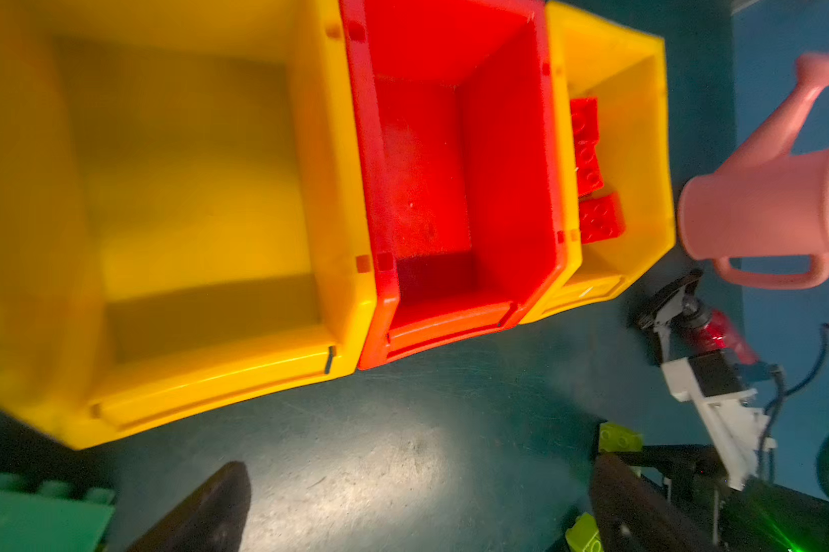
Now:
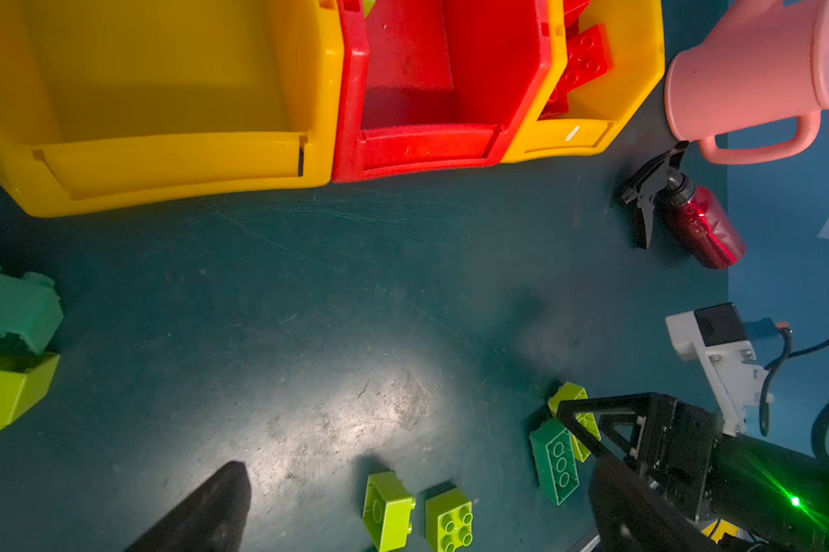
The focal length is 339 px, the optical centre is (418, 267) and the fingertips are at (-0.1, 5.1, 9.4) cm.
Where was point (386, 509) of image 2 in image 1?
out of view
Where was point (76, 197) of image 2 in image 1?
[121, 428]
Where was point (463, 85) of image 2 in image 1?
[482, 253]
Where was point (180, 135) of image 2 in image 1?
[221, 367]
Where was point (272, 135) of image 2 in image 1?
[303, 351]
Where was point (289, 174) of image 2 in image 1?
[317, 373]
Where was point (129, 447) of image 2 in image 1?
out of view
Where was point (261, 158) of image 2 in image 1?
[291, 368]
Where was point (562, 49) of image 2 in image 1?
[577, 250]
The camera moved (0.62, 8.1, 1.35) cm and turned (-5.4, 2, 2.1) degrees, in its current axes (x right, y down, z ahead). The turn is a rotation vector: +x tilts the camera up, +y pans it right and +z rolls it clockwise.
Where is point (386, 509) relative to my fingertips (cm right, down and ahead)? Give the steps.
Match in image 1: out of view, so can't triangulate
Depth ~ 21.5 cm
Right of the camera ~ -2.0 cm
Down from the camera ~ 14.3 cm
From the fingertips = (right, down, depth) - fingertips = (-2.0, 14.3, 21.5) - (-0.1, 5.1, 9.4) = (-1.9, 9.2, 12.1) cm
Would the fingertips close on that exact spot? no
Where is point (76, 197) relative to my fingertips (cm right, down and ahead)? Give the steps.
Match in image 1: (121, 428)
Lens distortion: small
Corrected for the turn = (121, 428) rotated by (5.4, -2, -2.1) degrees = (118, 405)
Parallax in y = 405 - 197 = 208 px
Pixels from centre = 405 - 267 = 138 px
Depth = (focal length * move down - pixels from centre * move ahead) / parallax = (339 * 8.1 - 138 * 1.35) / 208 = (2745.9 - 186.3) / 208 = 2559.6 / 208 = 12.3 cm
Right of the camera = (x - centre x) * depth / focal length = (76 - 418) * 12.3 / 339 = -12.4 cm
Down from the camera = (y - centre y) * depth / focal length = (197 - 267) * 12.3 / 339 = -2.5 cm
From the fingertips = (right, down, depth) - fingertips = (-12.4, -2.5, 12.3) - (-0.1, 5.1, 9.4) = (-12.3, -7.6, 2.9) cm
Would the fingertips close on that exact spot? no
